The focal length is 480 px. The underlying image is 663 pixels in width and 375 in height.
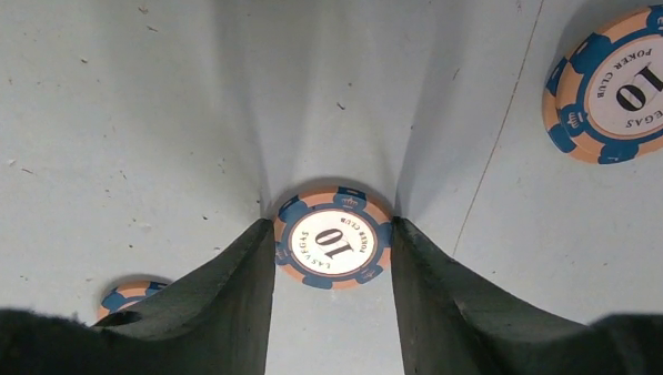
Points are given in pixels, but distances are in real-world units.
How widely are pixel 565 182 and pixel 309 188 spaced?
0.076 meters

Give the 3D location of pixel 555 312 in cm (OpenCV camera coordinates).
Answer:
(8.1, 4.5, 17.1)

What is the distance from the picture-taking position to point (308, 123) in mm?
131

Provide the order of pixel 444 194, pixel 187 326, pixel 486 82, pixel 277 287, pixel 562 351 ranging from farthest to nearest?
pixel 277 287 > pixel 444 194 > pixel 486 82 > pixel 187 326 > pixel 562 351

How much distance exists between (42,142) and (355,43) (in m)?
0.093

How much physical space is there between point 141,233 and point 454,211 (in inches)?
3.92

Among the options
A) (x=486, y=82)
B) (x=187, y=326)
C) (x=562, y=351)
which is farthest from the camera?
(x=486, y=82)

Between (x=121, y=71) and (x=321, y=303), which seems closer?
(x=121, y=71)

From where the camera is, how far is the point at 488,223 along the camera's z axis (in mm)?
150

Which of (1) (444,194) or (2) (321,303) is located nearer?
(1) (444,194)

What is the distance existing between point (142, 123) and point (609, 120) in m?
0.125

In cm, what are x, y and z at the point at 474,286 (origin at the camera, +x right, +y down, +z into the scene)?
(2.8, 1.9, 9.2)

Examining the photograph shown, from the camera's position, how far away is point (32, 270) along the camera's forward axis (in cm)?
16.4

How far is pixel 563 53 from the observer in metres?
0.119

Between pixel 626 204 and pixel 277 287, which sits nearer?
pixel 626 204

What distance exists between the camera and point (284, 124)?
5.18 inches

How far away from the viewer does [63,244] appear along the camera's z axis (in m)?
0.157

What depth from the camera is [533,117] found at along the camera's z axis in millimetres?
129

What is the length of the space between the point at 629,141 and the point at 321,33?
86 millimetres

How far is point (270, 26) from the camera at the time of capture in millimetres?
117

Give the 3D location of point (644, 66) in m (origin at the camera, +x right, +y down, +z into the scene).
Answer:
(0.076, -0.030, 0.114)

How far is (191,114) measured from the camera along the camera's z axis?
130 millimetres

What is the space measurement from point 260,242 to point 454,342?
0.065 m
